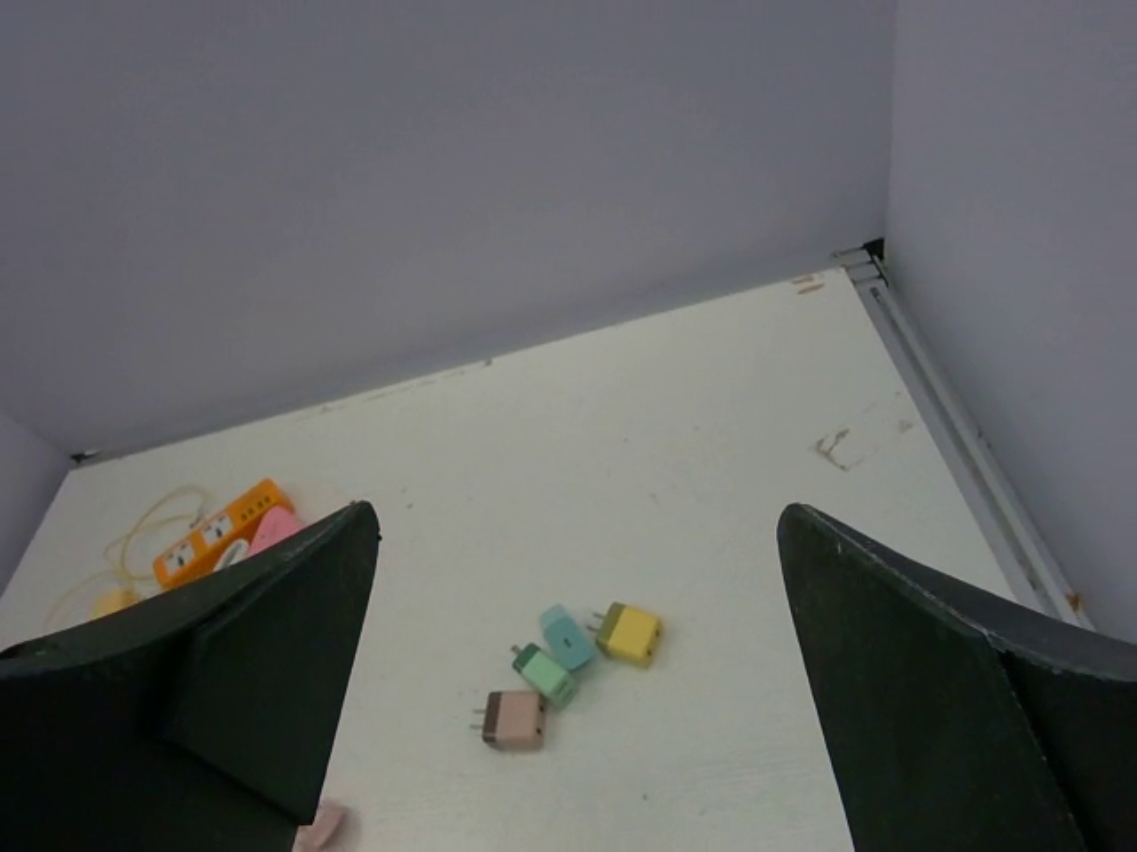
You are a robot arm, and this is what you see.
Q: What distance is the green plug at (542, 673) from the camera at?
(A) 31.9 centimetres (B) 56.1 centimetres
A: (B)
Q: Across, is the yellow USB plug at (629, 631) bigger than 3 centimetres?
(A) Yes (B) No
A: (A)
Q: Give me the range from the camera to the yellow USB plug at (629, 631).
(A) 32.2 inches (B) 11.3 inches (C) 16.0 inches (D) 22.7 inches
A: (D)
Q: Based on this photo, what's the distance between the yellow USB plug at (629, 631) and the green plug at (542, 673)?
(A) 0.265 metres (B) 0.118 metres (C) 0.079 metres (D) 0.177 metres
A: (C)
